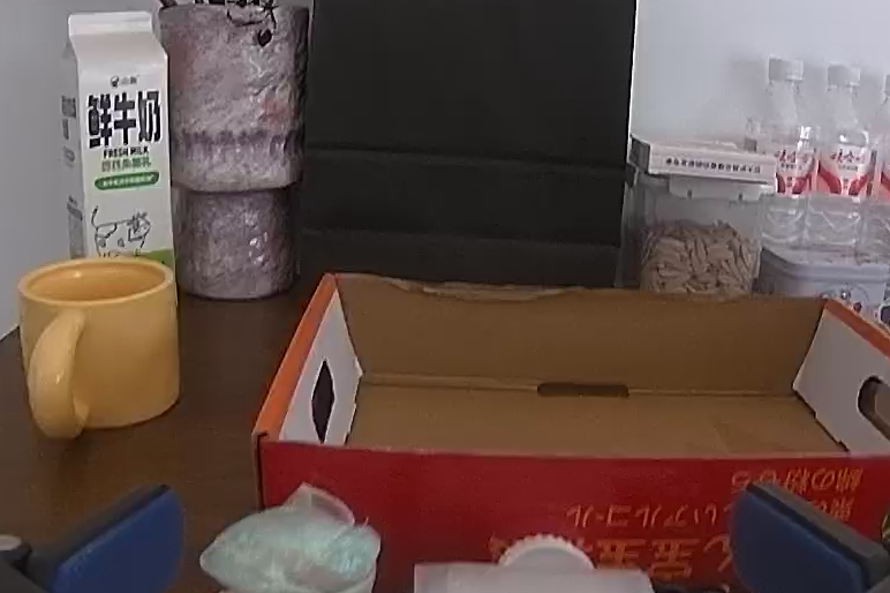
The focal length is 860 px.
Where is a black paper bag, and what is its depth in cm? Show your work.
Position in the image: (466, 119)
Opposite edges: (311, 31), (632, 49)
Span in the image = sqrt((632 - 311)^2 + (49 - 31)^2) = 322 px
True span: about 24.9 cm
Depth = focal length * true span / span in the image = 860 * 24.9 / 322 = 66.5 cm
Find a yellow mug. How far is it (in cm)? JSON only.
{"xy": [102, 359], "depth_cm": 44.1}
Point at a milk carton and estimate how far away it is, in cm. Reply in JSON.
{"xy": [114, 103], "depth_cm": 59.3}
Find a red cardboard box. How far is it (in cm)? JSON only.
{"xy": [473, 421], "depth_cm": 49.7}
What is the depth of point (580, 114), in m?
0.656
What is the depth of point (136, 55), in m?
0.601
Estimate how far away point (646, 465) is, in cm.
30.8
